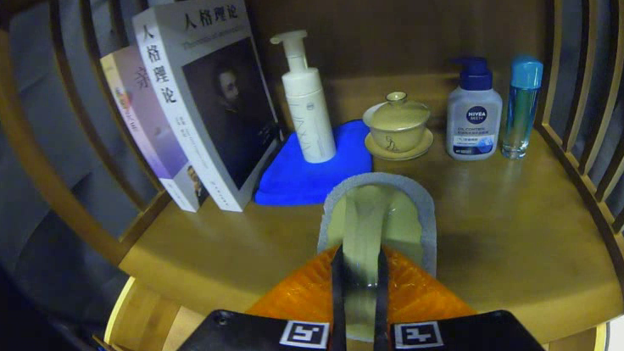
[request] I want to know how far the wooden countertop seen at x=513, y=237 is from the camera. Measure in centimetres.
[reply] 20.1 centimetres
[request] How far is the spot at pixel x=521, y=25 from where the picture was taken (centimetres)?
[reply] 22.2 centimetres
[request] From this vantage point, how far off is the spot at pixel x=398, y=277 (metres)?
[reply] 0.105 metres
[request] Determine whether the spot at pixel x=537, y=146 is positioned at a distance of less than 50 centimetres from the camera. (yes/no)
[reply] yes
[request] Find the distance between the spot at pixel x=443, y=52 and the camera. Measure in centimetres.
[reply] 28.9 centimetres
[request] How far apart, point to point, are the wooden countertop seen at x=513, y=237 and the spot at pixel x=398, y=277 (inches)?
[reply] 6.9 inches
